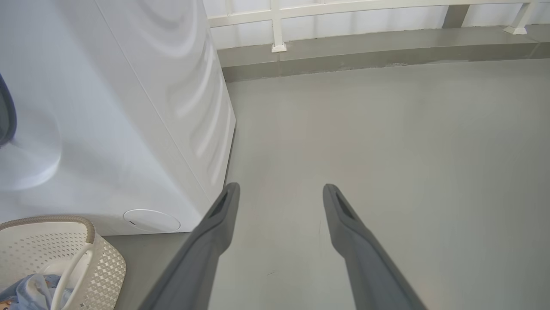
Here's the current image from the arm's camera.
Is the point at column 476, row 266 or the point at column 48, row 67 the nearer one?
the point at column 48, row 67
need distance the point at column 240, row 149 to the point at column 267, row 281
35.1 centimetres
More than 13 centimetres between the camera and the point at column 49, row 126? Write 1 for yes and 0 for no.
1
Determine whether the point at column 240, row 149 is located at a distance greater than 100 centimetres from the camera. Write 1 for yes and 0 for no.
0
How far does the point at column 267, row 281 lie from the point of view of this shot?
37.4 centimetres
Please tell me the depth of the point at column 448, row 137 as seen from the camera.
54.0 centimetres
